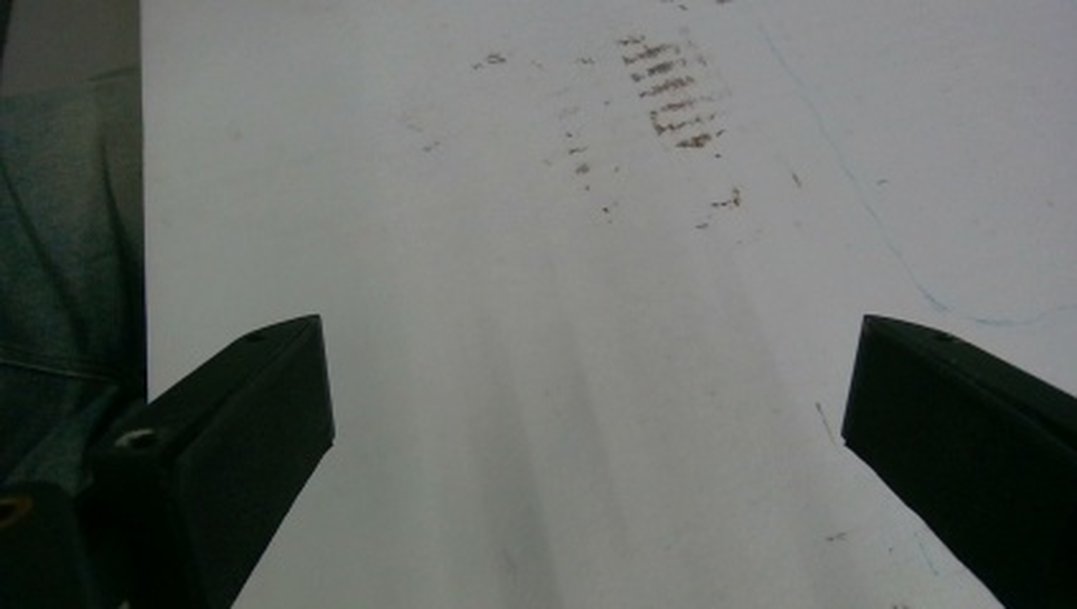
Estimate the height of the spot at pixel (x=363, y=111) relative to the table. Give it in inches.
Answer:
It's 0.0 inches up.
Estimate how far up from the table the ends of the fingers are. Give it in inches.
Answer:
The drop is 3.8 inches.
